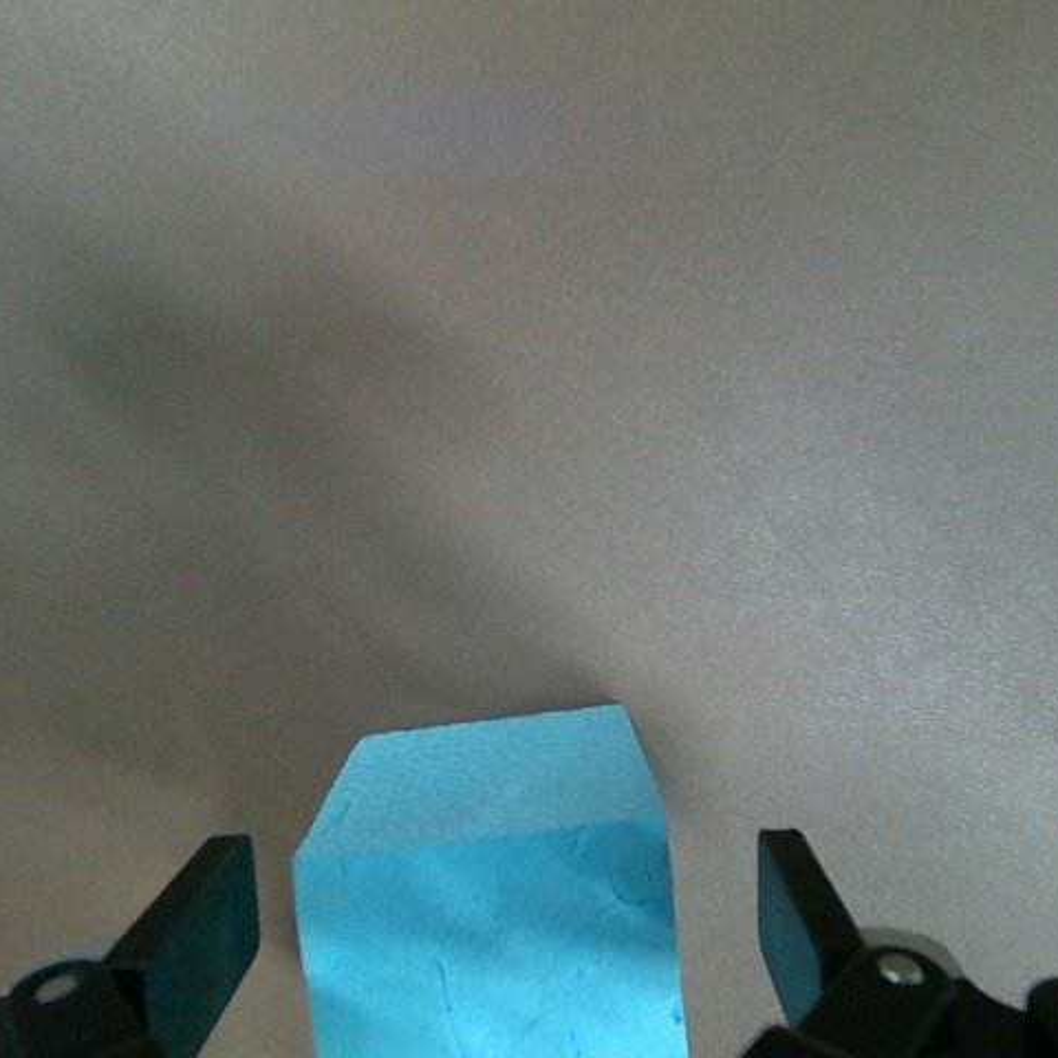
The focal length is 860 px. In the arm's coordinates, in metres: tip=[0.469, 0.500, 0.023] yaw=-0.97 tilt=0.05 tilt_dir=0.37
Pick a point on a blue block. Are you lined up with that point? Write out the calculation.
Blue block: pixel (490, 882)
Going straight down, the gripper lands at: (508, 842)
Gap right in the image: about -0.001 m
Gap up in the image: about 0.007 m (as if seen from straight overhead; perspective puts the point's pixel below the landing spot)
Image right, in the arm's axes = (cos(yaw), sin(yaw)) = (cos(-0.97), sin(-0.97)) = (0.565, -0.825)
Image up, in the arm's axes = (-sin(yaw), cos(yaw)) = (0.825, 0.565)
Move = gap right * image right + gap up * image up = -0.001 * (0.565, -0.825) + 0.007 * (0.825, 0.565) = (0.005, 0.005) m
Goal = tip + move = (0.469, 0.500) + (0.005, 0.005) = (0.474, 0.505) m
Distance to move = sqrt(0.005^2 + 0.005^2) = 0.007 m
Lined up (within 0.02 m)? 0.007 < 0.02, so yes
